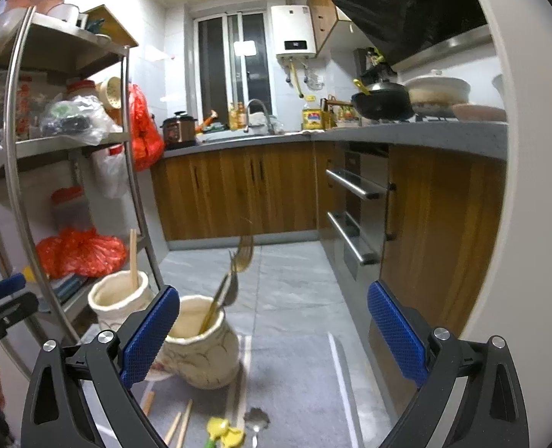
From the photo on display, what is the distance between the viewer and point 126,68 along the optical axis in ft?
2.12

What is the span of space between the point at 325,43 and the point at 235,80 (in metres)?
0.97

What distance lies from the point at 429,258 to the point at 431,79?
54.8 centimetres

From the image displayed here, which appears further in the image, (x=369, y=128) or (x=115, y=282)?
(x=369, y=128)

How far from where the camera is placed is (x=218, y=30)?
1744mm

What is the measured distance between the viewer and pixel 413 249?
447 mm

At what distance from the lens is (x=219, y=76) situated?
1.94 metres

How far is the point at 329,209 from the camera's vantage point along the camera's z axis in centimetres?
131.1

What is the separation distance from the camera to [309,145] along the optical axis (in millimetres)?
1527

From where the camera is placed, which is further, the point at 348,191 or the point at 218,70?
the point at 218,70

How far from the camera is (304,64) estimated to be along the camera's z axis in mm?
1762

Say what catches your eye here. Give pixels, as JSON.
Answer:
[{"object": "metal spoon", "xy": [255, 424]}, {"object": "yellow-green utensils", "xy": [232, 440]}]

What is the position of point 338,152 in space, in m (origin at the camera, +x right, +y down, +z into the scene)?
(0.279, -0.320, 1.000)

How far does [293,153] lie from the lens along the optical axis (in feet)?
5.08

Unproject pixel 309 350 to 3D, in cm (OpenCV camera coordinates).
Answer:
(4.6, 17.2, 28.6)

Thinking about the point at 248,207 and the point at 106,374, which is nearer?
the point at 106,374

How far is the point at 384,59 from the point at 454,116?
91.1cm

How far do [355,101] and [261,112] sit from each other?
4.063 feet
